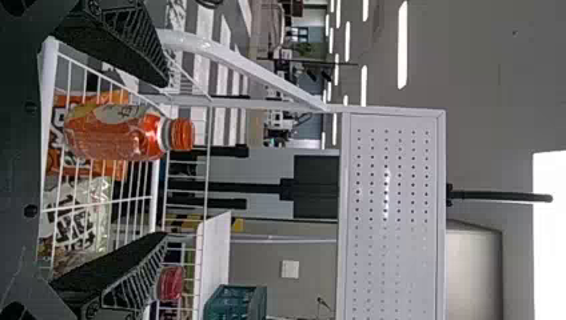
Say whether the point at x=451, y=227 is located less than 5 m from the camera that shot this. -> yep
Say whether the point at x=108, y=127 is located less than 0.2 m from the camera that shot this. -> nope
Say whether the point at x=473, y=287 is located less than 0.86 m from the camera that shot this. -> nope
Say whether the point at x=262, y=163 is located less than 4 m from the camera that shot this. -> yep
